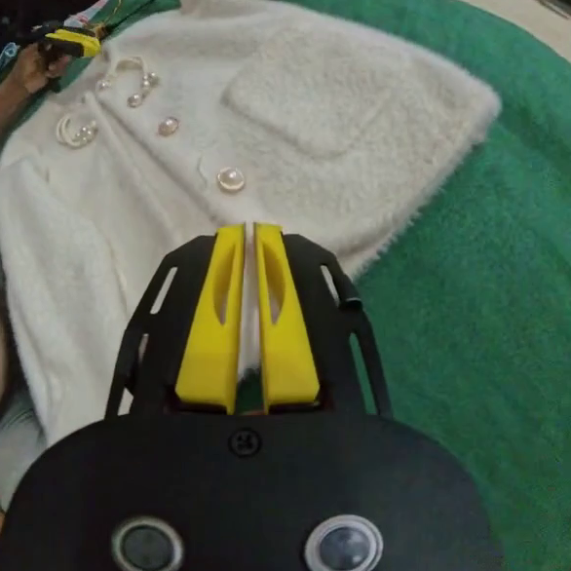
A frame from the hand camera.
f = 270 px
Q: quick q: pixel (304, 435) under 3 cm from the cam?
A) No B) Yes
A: A)
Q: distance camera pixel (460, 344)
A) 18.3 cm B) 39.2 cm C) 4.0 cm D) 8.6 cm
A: A)
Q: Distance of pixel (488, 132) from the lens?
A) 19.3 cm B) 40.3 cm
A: A)
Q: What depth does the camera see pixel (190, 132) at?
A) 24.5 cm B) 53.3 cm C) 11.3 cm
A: A)
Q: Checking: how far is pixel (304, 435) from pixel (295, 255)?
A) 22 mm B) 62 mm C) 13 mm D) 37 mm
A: B)
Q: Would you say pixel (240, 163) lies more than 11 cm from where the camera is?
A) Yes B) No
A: A)
